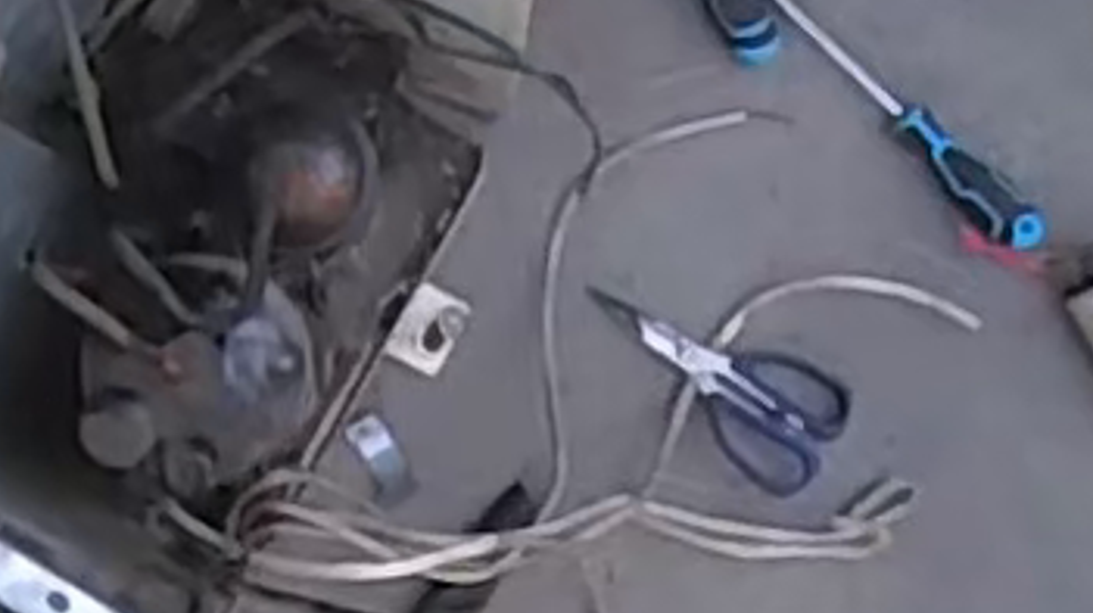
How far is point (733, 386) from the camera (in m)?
1.181
